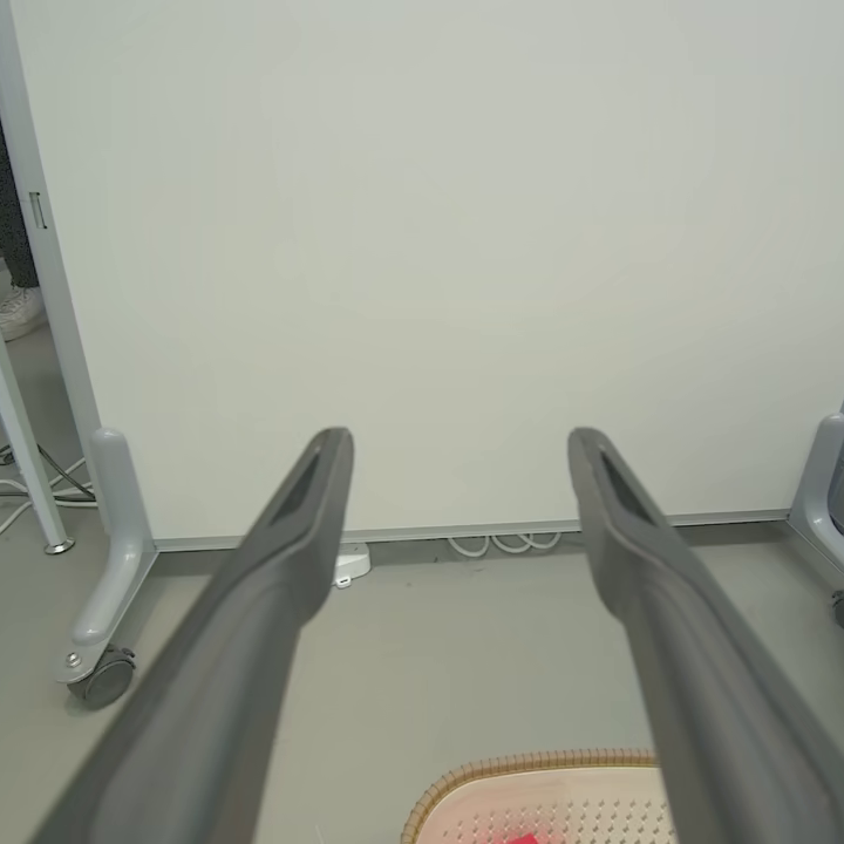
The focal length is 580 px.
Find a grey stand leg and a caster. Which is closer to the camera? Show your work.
Grey stand leg: at (133, 546), depth ≈ 71.9 cm
Caster: at (101, 683), depth ≈ 60.5 cm
Depths: 60.5 < 71.9
Closer to the camera: caster
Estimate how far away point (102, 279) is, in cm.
60.3
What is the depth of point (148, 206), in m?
0.578
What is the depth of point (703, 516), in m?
0.851
